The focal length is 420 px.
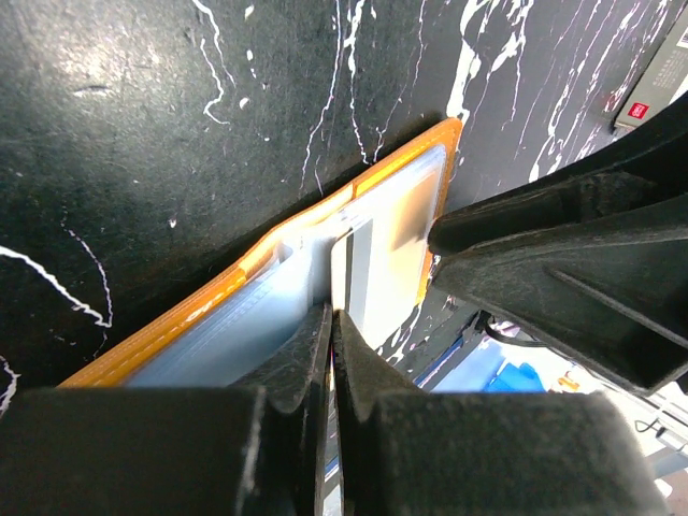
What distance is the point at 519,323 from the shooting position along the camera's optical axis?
0.145 m

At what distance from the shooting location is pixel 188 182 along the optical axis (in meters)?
0.087

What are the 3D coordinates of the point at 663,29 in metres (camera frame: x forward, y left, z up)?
(0.349, -0.274, 0.194)

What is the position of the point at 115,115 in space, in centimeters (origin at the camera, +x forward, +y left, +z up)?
(7.0, 3.7, 2.4)

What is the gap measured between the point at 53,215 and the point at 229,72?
4.1 centimetres

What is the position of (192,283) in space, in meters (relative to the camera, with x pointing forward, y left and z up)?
(0.103, 0.035, -0.005)

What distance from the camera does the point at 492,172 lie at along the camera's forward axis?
22.3 centimetres

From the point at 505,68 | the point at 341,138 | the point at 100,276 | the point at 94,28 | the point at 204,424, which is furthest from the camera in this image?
the point at 505,68

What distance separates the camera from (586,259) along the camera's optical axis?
129 mm

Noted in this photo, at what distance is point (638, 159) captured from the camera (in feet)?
0.454

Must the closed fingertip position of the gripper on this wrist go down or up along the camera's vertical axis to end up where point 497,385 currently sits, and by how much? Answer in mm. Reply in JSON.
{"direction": "down", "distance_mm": 243}

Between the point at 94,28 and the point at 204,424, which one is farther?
the point at 94,28

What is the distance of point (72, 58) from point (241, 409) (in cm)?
5.9

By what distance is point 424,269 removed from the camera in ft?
0.644

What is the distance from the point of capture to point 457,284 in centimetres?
14.2

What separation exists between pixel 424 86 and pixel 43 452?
0.436 feet

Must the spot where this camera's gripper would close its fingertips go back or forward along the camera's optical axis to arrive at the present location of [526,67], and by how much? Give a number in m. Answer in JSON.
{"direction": "forward", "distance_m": 0.034}

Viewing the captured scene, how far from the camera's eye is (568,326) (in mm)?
146

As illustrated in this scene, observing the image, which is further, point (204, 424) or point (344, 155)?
point (344, 155)

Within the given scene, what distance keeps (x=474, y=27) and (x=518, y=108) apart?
7.8 centimetres

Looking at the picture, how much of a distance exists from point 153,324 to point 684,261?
14.9 cm

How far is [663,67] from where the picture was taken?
0.377m

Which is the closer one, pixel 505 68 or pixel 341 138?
pixel 341 138

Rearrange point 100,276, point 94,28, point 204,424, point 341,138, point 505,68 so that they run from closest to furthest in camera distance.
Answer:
point 204,424 < point 94,28 < point 100,276 < point 341,138 < point 505,68

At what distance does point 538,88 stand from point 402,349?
0.167m

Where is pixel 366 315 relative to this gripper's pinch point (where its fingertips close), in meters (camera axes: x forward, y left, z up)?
(0.020, -0.014, -0.003)

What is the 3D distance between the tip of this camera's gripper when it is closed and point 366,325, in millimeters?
30
